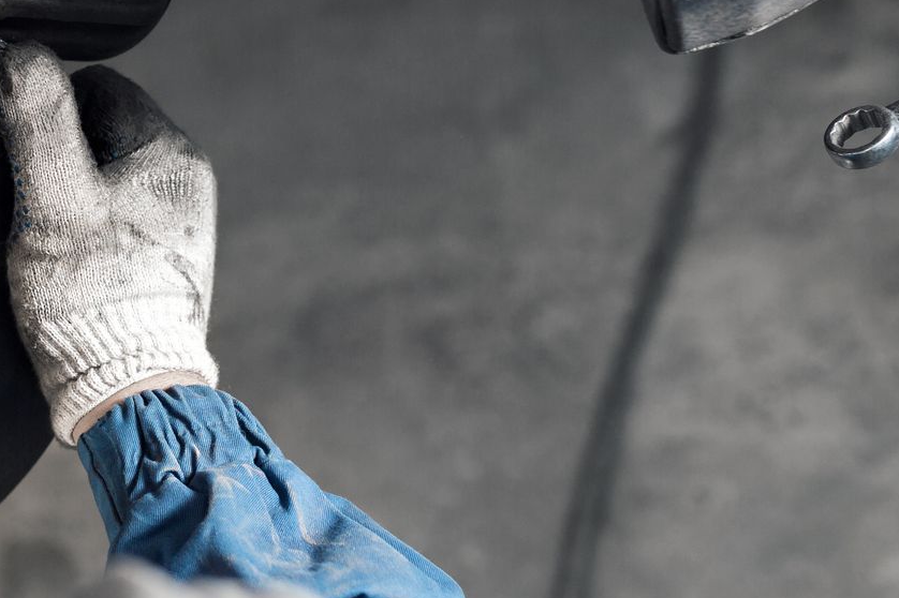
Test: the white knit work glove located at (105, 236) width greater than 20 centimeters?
No
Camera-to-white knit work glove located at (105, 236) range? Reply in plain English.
Around 86.5 centimeters.
